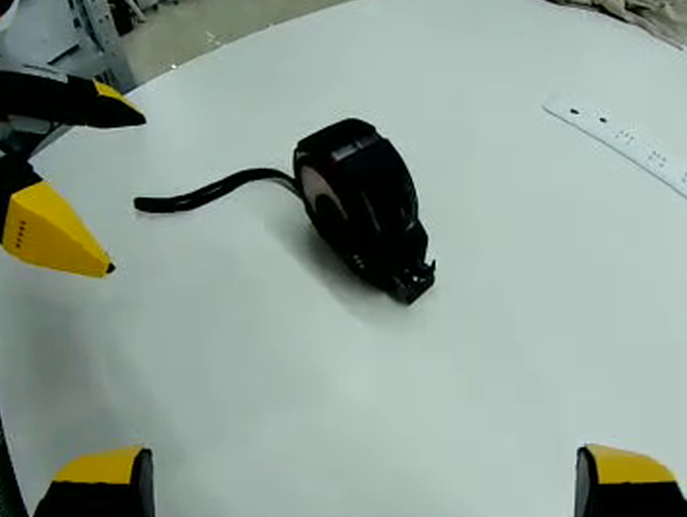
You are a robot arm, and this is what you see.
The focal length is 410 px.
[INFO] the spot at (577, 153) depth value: 33.1 centimetres
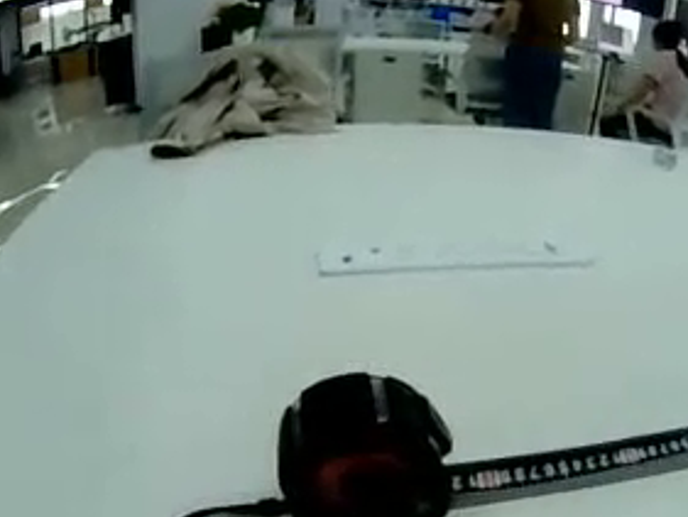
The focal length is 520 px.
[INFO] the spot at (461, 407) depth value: 34.3 centimetres
